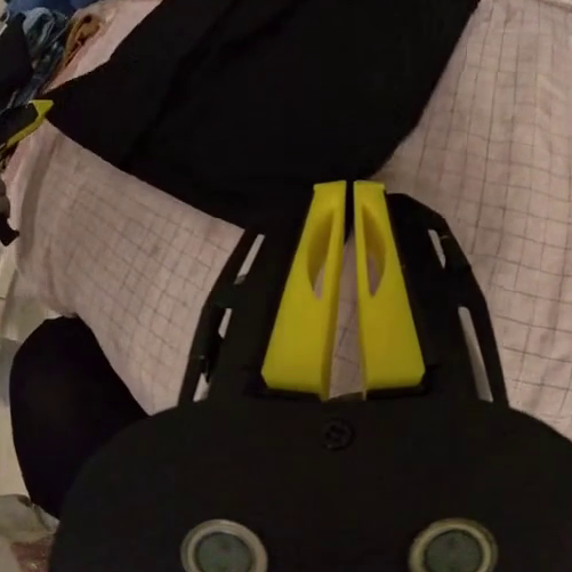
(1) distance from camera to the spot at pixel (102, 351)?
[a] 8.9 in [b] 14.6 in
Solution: b
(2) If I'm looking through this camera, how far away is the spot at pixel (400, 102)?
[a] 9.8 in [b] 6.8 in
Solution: a
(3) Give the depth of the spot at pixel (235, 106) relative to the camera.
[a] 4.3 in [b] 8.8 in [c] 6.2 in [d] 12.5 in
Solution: d
